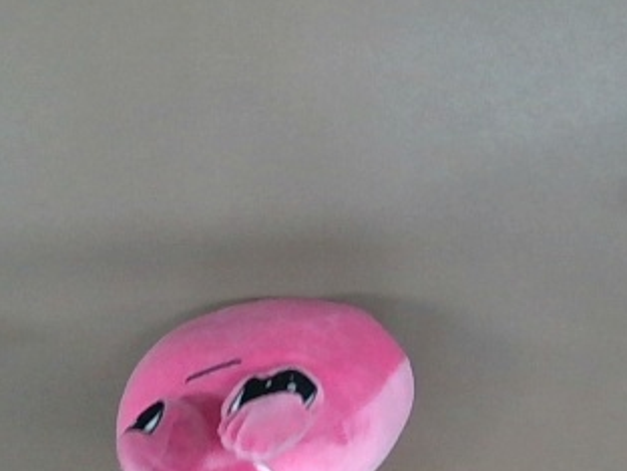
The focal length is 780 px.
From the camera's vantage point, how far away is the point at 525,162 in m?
0.531

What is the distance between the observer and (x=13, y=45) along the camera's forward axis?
1.857 feet

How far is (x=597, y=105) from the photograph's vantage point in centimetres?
52.1

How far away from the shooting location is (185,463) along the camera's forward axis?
0.392 m

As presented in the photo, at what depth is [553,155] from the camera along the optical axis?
528 mm

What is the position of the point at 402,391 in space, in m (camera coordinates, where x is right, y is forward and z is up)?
(0.056, 0.479, -0.098)

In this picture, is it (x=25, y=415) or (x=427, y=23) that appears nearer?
(x=427, y=23)

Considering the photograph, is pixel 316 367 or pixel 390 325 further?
pixel 390 325

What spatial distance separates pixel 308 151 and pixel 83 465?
0.295 m

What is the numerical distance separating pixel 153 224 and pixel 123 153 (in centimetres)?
5.2

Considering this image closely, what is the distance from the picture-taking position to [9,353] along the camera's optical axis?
23.37 inches

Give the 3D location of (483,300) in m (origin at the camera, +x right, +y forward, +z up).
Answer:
(0.121, 0.546, -0.047)

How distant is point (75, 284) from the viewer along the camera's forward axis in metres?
0.581

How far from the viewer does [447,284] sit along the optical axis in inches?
21.56

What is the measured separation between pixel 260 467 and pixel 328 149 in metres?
0.228

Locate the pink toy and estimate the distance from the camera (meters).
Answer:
(264, 415), 0.381 meters

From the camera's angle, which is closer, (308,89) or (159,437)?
(159,437)

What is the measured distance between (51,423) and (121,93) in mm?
251
